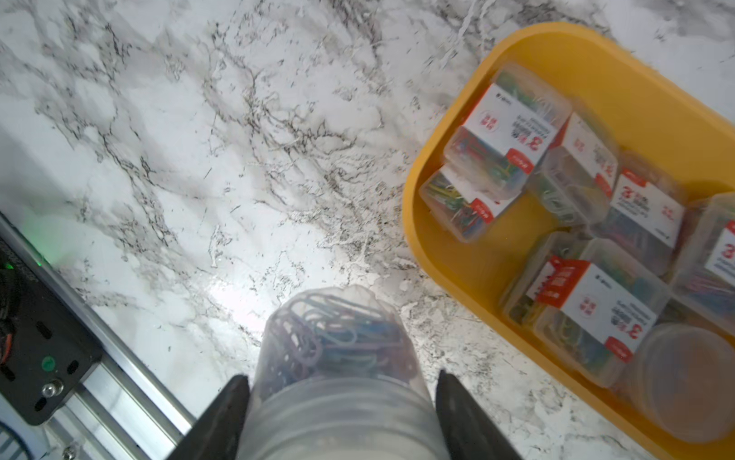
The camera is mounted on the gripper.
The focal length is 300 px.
From where the camera is, is the spot at (513,416) the more distant one compared to the spot at (440,439)? True or false?
True
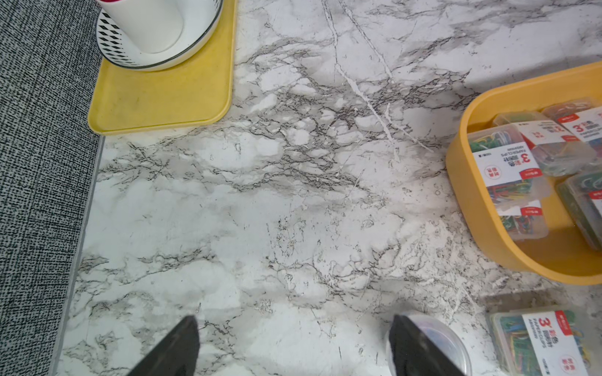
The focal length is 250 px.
From where the camera is, is the spot at (516,17) the more distant one compared to the spot at (77,345)? True or false?
True
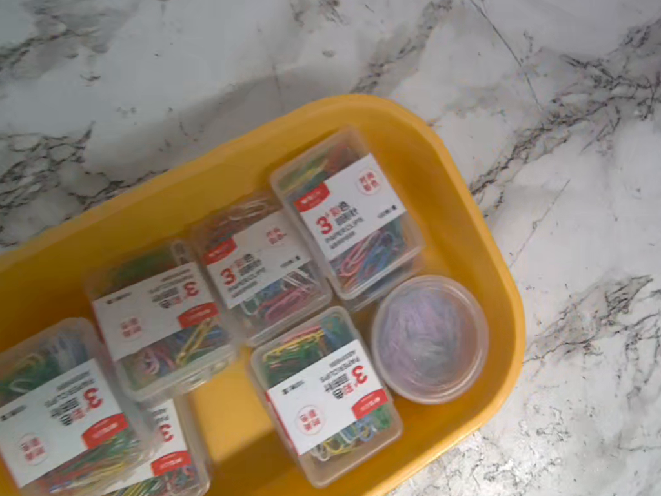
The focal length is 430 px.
From where the camera is, is the spot at (475,88) the more distant one compared to the spot at (406,371)? True or false?
True
